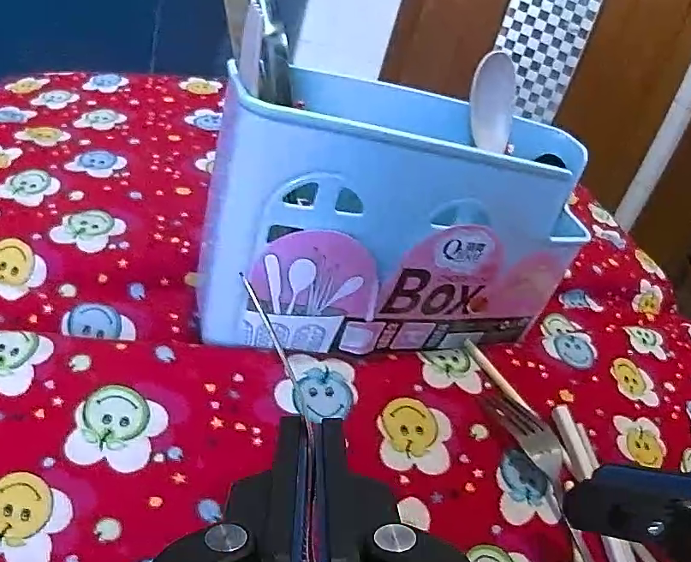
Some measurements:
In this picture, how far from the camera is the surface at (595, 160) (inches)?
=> 58.9 inches
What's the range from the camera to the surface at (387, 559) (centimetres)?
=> 7.4 centimetres
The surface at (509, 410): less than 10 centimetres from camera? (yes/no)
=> no
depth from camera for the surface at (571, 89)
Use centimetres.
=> 140.5 centimetres
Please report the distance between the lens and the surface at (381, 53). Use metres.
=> 1.544 metres
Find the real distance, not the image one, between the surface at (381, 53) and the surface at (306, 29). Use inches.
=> 10.1 inches
